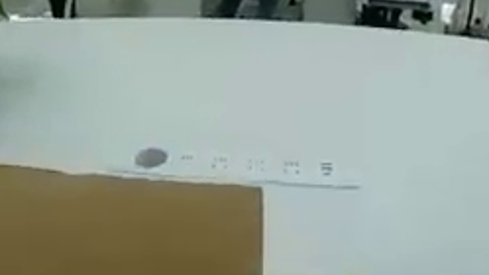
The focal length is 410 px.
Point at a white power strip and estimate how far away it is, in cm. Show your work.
Position in the image: (169, 164)
Edges: (126, 161), (354, 175)
Size in pixels = sqrt((354 - 126)^2 + (175 - 161)^2) = 228 px
Physical size ≈ 27.4 cm
Depth = focal length * physical size / size in pixels = 410 * 27.4 / 228 = 49.3 cm
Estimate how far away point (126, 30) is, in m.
0.936
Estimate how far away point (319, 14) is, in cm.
306.5
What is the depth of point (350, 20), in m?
2.981
